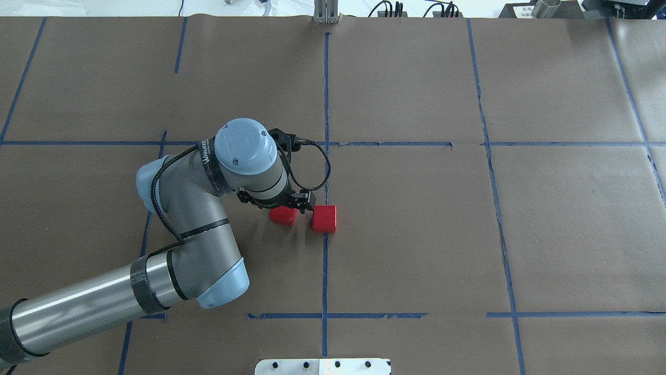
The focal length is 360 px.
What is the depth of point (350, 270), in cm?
78.9
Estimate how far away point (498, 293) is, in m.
0.777
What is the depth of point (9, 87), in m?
0.941
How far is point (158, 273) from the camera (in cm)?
48.4
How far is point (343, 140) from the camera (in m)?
0.899
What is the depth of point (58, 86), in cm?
94.3
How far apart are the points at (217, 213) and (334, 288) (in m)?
0.357
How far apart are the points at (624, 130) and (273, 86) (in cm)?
90.0
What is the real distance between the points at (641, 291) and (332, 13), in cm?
99.5
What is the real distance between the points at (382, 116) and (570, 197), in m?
0.484
